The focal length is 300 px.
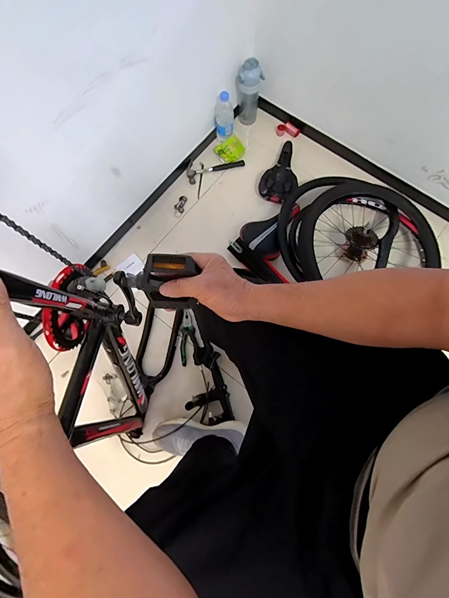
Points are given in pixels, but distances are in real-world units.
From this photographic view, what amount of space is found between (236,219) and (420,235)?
0.633 m

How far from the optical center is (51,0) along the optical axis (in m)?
0.722

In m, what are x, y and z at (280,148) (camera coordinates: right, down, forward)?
(0.226, -0.610, 1.228)

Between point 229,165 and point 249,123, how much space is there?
0.241 meters

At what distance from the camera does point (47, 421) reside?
231 mm

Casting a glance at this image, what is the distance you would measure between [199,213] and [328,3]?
0.685 m

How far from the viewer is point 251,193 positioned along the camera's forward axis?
115.4 centimetres

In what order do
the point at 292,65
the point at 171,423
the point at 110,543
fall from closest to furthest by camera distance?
the point at 110,543
the point at 171,423
the point at 292,65

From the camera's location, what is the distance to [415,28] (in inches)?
28.70

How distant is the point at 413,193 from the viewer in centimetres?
109.9

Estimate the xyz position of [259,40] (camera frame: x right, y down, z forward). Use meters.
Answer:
(0.115, -0.851, 0.998)

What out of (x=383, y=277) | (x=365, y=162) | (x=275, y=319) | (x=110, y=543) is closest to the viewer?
(x=110, y=543)

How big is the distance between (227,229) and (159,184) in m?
0.302

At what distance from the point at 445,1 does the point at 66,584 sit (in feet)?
3.578

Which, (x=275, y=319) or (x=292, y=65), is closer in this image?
(x=275, y=319)

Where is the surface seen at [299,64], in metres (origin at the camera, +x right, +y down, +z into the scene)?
(0.247, -0.779, 1.006)

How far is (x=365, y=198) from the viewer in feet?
3.533

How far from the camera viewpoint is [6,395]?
21.2 cm

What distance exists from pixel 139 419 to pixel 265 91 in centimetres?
123.8

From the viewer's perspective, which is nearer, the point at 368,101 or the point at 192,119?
the point at 368,101

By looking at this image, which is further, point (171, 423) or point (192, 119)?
point (192, 119)

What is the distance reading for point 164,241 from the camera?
43.72 inches

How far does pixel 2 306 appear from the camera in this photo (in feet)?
0.722
